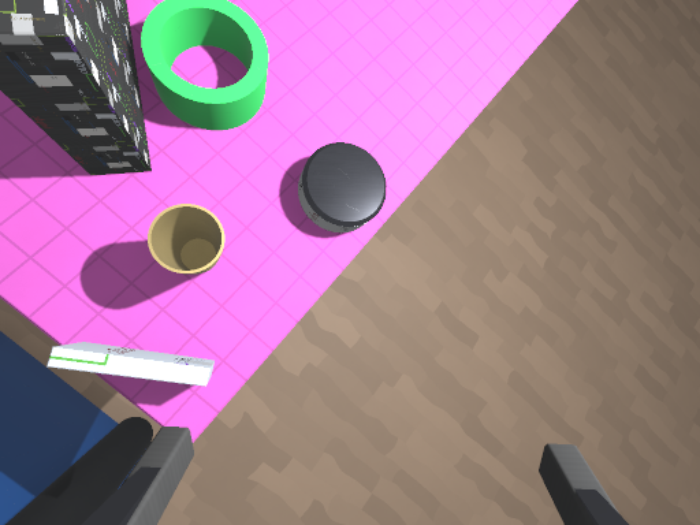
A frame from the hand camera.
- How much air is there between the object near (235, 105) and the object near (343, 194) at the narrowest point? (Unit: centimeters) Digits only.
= 7.2
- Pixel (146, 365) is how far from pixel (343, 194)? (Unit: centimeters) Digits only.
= 21.5
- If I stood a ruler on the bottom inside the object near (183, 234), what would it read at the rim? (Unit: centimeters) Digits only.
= 7.5
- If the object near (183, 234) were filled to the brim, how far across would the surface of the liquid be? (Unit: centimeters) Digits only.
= 4.7
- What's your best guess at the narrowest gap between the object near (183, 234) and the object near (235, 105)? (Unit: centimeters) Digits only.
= 10.0
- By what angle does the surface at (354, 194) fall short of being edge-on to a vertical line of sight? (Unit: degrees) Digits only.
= 90
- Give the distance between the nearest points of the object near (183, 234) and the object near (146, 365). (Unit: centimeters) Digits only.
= 6.6
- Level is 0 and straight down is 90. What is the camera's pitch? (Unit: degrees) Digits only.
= 72
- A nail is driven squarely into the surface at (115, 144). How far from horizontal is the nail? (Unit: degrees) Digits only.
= 0
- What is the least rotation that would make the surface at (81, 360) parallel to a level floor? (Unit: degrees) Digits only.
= 1
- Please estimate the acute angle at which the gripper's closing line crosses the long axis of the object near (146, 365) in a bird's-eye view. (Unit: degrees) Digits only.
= 8
